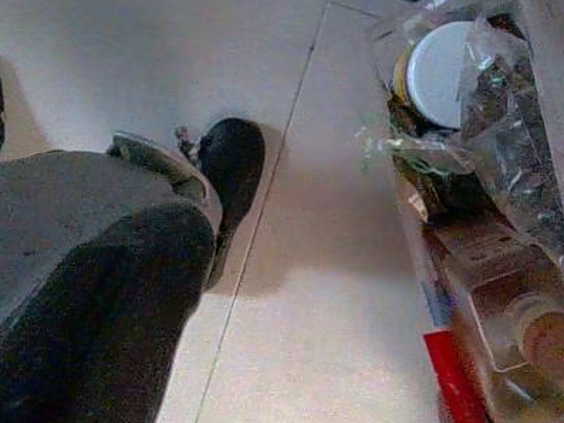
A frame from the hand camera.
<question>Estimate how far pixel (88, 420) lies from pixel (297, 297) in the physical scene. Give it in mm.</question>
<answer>about 624 mm</answer>
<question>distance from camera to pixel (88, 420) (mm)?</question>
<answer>about 66 mm</answer>
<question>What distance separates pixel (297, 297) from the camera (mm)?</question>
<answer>about 684 mm</answer>
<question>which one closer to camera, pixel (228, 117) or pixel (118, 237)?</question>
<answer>pixel (118, 237)</answer>
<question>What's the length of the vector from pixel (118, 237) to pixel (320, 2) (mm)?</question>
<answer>about 558 mm</answer>
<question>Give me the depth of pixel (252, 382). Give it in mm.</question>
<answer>about 705 mm</answer>
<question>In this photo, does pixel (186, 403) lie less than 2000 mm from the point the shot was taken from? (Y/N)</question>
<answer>Y</answer>
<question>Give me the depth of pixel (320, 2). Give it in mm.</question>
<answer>about 591 mm</answer>
